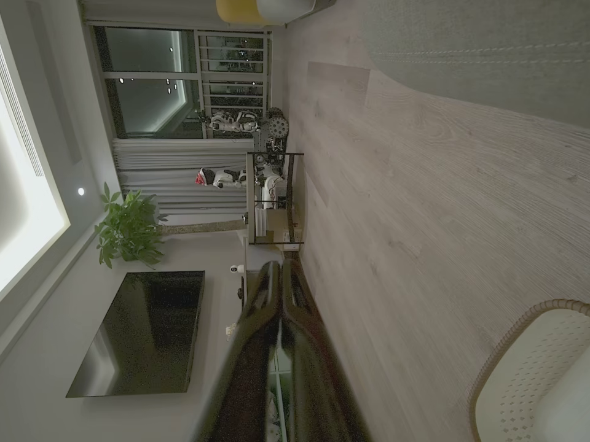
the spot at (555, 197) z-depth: 0.49 meters
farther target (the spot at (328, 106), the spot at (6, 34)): The spot at (6, 34)
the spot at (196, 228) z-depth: 2.94 meters
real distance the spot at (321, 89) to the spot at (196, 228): 1.78 meters
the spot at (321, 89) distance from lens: 1.84 meters
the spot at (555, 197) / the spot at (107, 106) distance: 4.22 meters
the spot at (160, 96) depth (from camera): 3.59 meters
